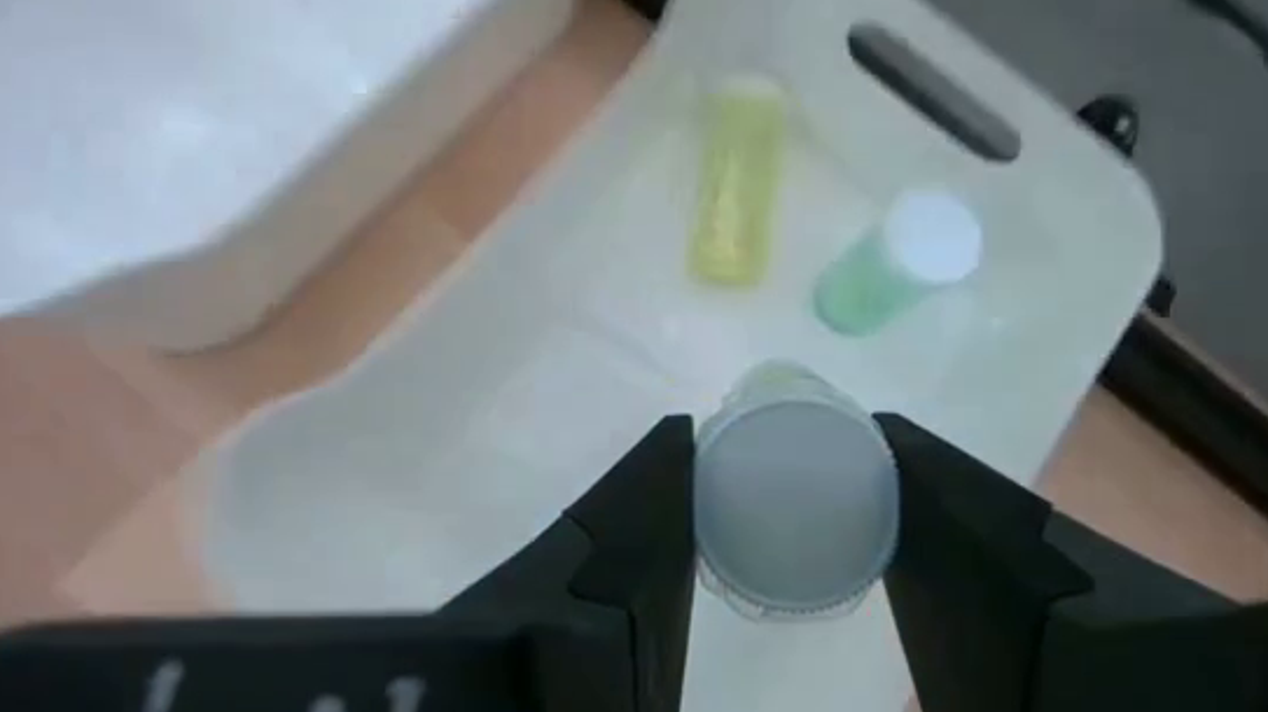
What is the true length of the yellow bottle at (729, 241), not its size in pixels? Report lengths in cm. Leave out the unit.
6.5

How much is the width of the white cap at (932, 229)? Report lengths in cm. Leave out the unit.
2.6

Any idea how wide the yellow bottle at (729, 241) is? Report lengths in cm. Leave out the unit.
2.4

